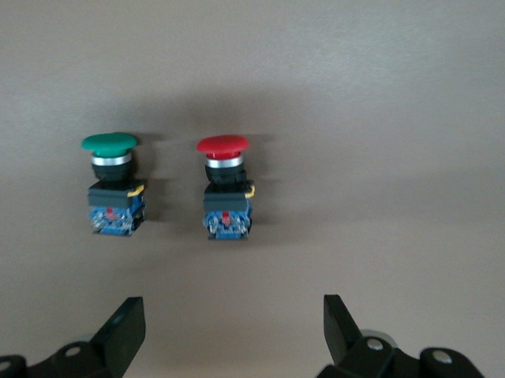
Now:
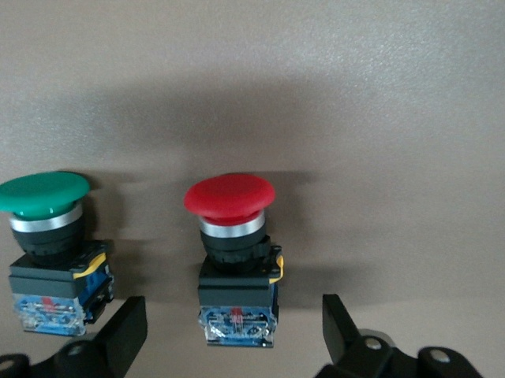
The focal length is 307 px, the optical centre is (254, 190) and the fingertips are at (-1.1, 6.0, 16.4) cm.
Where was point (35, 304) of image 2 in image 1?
[102, 213]
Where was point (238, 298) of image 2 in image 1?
[227, 206]
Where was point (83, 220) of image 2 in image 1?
[131, 163]
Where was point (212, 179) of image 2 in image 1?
[212, 137]
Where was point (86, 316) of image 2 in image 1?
[131, 224]
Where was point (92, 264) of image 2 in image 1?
[137, 189]
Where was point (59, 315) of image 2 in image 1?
[116, 221]
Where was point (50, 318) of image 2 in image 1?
[111, 223]
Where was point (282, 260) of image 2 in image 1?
[253, 187]
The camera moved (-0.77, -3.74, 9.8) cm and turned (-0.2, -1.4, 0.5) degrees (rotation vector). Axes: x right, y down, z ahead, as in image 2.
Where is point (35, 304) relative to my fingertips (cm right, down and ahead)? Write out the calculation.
In image 1: (102, 213)
Lens distortion: small
Without the rotation = (102, 213) rotated by (0.2, 1.4, -0.5) degrees = (111, 213)
Shift in y = 213 − 304 = -91 px
Pixels from centre = 213 − 190 = 23 px
Depth = (focal length × move down − pixels from centre × move ahead) ÷ shift = (307 × (-3.74) − 23 × 9.8) ÷ (-91) = (-1148.18 − 225.4) ÷ (-91) = -1373.58 ÷ (-91) = 15.1 cm
Right of the camera ≈ -10.9 cm
Down from the camera ≈ 5.8 cm
Offset = (right, down, depth) − fingertips = (-10.9, 5.8, 15.1) − (-1.1, 6.0, 16.4) = (-9.8, -0.2, -1.3) cm
Between the fingers? no
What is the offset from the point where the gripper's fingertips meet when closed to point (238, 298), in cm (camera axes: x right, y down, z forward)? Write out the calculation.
In image 1: (227, 206)
Lens distortion: small
Without the rotation = (227, 206) rotated by (0.2, 1.4, -0.5) degrees = (235, 205)
Shift in y = 205 − 298 = -93 px
Pixels from centre = 205 − 190 = 15 px
Depth = (focal length × move down − pixels from centre × move ahead) ÷ shift = (307 × (-3.74) − 15 × 9.8) ÷ (-93) = (-1148.18 − 147) ÷ (-93) = -1295.18 ÷ (-93) = 13.9 cm
Right of the camera = (x − centre x) × depth ÷ focal length = (238 − 254) × 13.9 ÷ 307 = -0.7 cm
Down from the camera = (y − centre y) × depth ÷ focal length = (298 − 190) × 13.9 ÷ 307 = 4.9 cm
Offset = (right, down, depth) − fingertips = (-0.7, 4.9, 13.9) − (-1.1, 6.0, 16.4) = (0.4, -1.1, -2.5) cm
Between the fingers? maybe
